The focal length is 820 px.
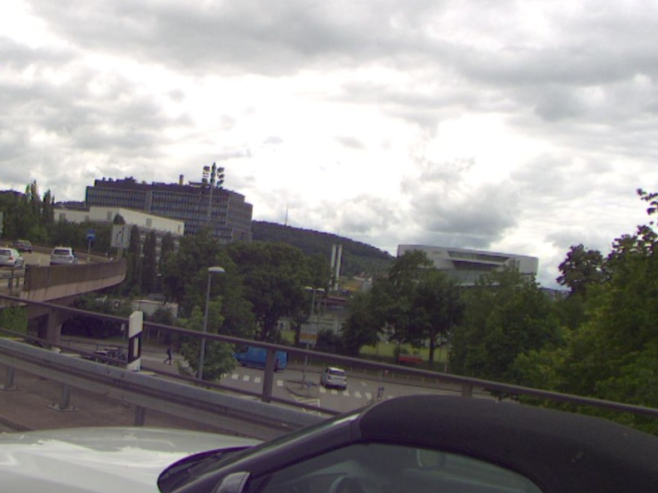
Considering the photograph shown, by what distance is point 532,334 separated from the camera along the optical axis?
181ft

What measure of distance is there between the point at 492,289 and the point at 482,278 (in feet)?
3.69

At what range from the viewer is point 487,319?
56.7m

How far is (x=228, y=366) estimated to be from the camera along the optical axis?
39498mm

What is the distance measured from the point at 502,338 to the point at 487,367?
199cm

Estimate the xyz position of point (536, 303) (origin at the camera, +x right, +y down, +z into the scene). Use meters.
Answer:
(12.70, 3.54, 54.80)

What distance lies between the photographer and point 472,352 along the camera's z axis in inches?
2504

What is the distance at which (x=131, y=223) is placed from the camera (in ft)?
194

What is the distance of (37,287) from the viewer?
1367 inches

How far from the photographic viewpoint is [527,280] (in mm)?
62843

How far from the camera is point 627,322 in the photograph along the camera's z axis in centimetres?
2399

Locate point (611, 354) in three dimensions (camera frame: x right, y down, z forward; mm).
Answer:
(8064, 3104, 25747)

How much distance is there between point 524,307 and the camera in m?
54.7

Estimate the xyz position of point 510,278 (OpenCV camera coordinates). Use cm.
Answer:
(1290, 236, 6349)
